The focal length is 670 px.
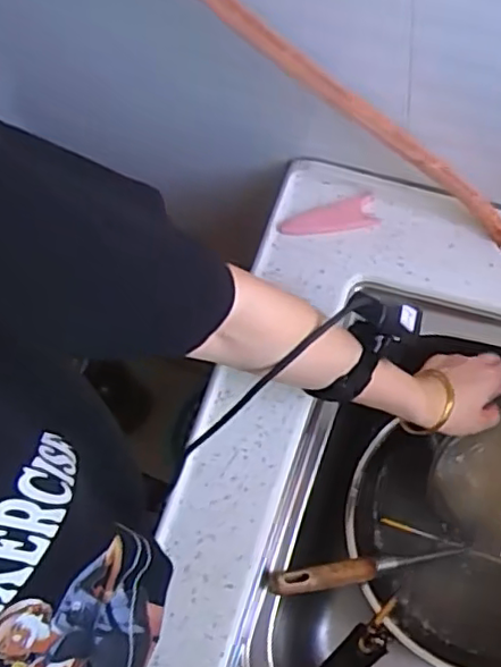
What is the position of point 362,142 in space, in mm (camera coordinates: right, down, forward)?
(115, -177, 684)

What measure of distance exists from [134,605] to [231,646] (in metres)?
0.21

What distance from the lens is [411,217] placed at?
0.68m

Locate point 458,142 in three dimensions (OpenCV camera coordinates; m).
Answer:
(0.191, -0.166, 0.620)

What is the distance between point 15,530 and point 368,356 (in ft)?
0.96

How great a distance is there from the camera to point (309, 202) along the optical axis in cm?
71.0

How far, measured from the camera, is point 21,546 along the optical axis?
0.928 feet

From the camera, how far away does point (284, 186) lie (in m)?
0.73

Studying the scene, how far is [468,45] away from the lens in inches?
21.12

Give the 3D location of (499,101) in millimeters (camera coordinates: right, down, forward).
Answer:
(207, -184, 565)

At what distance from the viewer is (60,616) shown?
31.2 centimetres

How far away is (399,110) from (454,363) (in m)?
0.22

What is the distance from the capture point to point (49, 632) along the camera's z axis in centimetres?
30.4

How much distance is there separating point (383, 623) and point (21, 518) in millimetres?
425

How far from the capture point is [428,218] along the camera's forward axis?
26.73 inches

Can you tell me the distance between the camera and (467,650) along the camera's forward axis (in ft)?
2.03
